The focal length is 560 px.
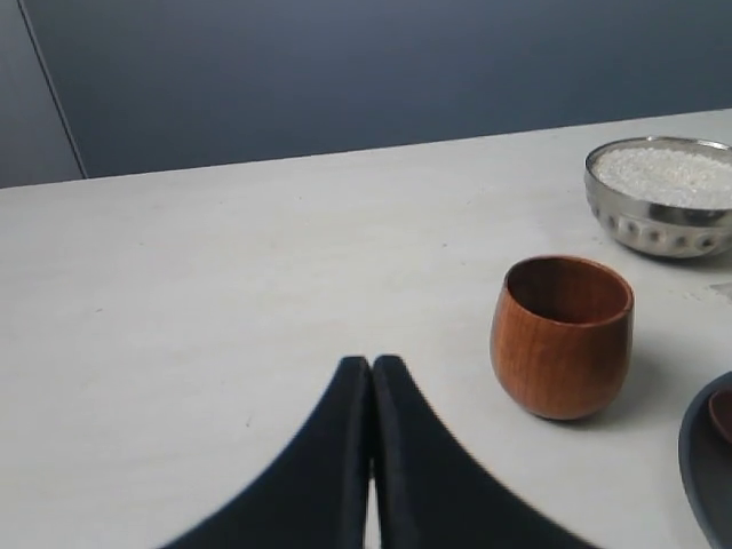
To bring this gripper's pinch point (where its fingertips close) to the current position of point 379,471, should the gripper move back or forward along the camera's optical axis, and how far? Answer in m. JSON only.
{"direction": "back", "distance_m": 0.024}

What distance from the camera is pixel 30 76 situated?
884 mm

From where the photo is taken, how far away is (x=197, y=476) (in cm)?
31.2

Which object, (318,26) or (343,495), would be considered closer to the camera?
(343,495)

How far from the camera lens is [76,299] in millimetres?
462

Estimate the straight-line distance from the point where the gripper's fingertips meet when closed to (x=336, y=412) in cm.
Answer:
3.0

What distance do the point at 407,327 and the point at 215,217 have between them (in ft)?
0.85

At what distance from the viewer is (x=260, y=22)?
0.86 meters

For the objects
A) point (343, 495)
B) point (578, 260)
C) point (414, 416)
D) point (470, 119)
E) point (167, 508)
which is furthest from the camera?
point (470, 119)

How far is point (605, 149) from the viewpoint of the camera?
49.9cm

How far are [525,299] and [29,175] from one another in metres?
0.87

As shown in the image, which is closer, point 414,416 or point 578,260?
point 414,416

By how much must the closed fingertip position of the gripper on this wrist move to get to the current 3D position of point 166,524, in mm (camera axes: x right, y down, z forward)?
(-102, 108, 170)

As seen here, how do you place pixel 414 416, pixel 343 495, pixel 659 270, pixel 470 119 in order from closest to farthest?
pixel 343 495 → pixel 414 416 → pixel 659 270 → pixel 470 119

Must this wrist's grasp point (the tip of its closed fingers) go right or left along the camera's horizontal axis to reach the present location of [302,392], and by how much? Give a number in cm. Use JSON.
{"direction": "left", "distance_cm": 4.1}

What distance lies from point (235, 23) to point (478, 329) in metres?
0.67

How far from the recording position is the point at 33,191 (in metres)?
0.65

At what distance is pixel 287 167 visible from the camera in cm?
66.6

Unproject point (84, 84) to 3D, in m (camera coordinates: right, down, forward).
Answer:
(-0.443, -0.261, 0.900)

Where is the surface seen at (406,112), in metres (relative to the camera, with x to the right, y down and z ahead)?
(0.071, -0.229, 0.946)

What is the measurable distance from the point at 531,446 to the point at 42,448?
0.28 m

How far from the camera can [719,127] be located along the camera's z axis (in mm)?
688

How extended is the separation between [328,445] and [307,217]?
0.48 m

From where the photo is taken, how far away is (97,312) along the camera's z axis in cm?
44.5

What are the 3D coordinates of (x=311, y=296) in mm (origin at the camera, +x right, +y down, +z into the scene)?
(-42, 38, 445)

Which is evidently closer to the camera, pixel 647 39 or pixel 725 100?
pixel 647 39

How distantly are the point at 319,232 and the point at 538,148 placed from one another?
304 mm
